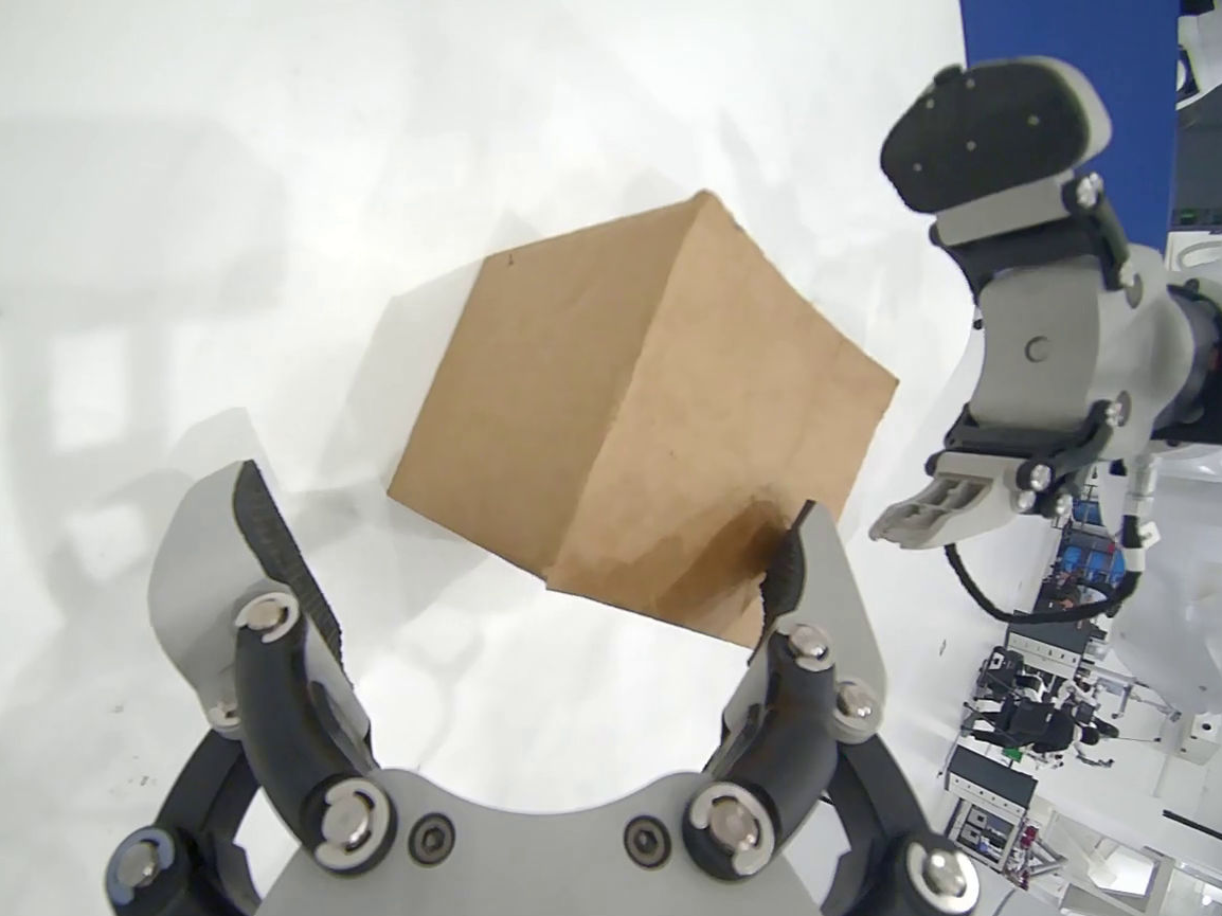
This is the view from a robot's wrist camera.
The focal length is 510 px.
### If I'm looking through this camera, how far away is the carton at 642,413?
0.094m

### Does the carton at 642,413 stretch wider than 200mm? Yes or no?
no

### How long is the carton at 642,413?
0.119m

